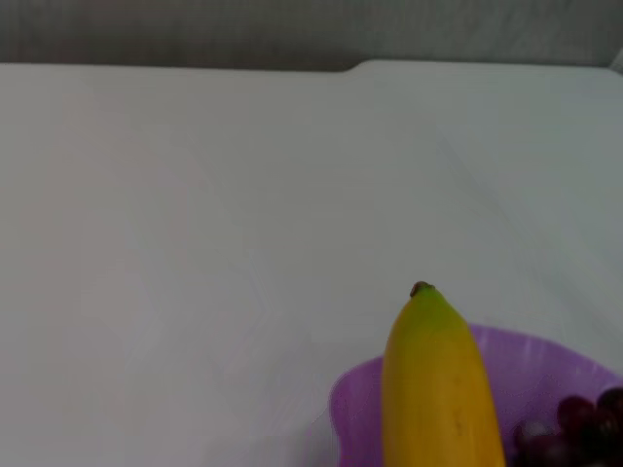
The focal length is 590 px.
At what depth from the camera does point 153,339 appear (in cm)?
27.2

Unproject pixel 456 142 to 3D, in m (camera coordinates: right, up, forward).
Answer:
(0.119, 0.074, 0.468)

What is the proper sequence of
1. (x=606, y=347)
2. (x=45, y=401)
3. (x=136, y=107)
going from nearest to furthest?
(x=45, y=401) → (x=606, y=347) → (x=136, y=107)

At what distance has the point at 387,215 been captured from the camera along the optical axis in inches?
14.94

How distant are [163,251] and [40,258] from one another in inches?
2.27

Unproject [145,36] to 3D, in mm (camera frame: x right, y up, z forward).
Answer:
(-120, 151, 451)

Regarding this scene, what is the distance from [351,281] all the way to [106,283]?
0.13 meters

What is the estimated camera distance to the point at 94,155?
346 millimetres

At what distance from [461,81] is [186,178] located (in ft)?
1.01

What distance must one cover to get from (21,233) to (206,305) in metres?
0.10

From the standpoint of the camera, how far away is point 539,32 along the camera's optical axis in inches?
23.58

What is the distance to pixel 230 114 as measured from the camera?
411 mm

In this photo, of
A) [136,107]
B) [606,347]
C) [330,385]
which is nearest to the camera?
[330,385]

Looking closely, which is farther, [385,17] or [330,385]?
[385,17]

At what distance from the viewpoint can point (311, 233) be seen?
348mm

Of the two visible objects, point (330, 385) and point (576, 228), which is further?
point (576, 228)

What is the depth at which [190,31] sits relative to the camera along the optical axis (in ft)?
1.52

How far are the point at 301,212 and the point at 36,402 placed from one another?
17.9 cm

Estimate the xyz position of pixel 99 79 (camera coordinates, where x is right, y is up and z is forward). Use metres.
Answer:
(-0.136, 0.104, 0.397)

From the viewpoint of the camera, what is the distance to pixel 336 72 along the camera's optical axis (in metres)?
0.53

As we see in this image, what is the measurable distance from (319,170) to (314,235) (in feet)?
0.21

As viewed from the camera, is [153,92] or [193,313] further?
[153,92]

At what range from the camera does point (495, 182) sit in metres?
0.44
